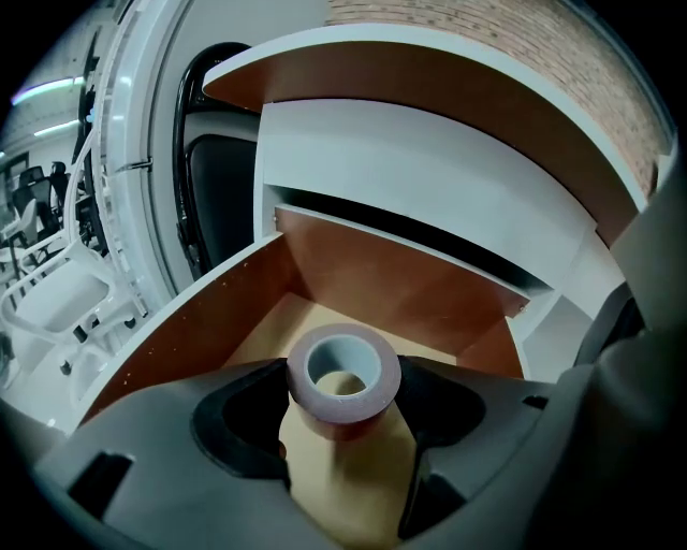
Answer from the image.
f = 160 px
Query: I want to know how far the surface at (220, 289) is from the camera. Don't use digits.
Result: Five inches.
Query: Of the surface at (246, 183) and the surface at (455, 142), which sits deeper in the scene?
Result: The surface at (246, 183).
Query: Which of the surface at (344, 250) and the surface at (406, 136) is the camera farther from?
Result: The surface at (344, 250).
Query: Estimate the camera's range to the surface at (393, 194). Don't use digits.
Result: Four inches.
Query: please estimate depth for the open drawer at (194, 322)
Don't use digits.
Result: Four inches.
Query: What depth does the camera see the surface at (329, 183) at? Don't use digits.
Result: Five inches.
